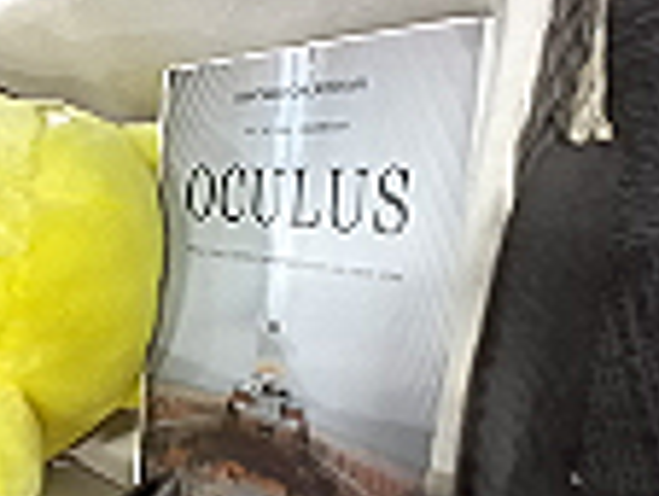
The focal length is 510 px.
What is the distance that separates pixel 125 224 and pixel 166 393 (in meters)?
0.092

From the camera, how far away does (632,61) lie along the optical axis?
0.277 m

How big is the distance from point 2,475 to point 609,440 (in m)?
0.280

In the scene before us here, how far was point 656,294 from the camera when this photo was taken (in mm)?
255

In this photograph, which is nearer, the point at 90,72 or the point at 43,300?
the point at 43,300

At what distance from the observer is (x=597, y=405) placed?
255 mm

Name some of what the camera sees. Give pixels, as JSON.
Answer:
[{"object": "book titled OCULUS", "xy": [312, 253]}]

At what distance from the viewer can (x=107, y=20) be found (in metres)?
0.241

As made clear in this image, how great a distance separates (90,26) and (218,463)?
0.229m

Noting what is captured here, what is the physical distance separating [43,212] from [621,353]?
27.5cm

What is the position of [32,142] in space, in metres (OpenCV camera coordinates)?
(-0.139, -0.049, 0.222)

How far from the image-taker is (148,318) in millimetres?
268

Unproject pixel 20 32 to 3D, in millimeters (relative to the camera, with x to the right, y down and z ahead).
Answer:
(-171, -120, 263)

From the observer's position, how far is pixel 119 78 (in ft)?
0.929

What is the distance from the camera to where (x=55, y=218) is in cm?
21.9

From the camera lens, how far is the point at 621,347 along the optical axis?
0.841 feet
